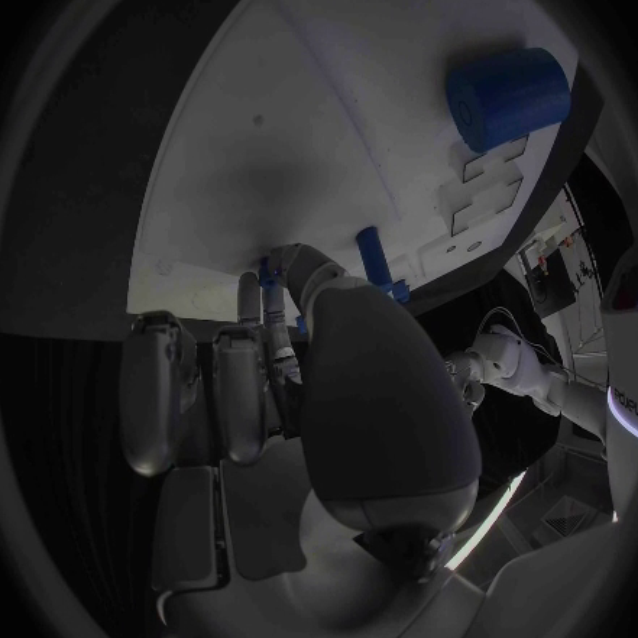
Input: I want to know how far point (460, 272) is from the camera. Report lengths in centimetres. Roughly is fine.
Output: Along the camera's viewing axis, point (460, 272) is 35 centimetres out.
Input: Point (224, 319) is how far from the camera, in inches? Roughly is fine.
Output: From where the picture was taken, point (224, 319) is about 9 inches away.
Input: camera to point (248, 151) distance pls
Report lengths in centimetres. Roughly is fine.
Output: The depth of point (248, 151) is 6 centimetres.
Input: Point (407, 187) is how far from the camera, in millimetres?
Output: In camera coordinates, point (407, 187) has a depth of 115 millimetres.
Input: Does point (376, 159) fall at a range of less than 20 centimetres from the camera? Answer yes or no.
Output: yes
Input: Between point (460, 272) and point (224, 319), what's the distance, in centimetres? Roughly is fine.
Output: The segment joining point (460, 272) and point (224, 319) has a length of 45 centimetres.
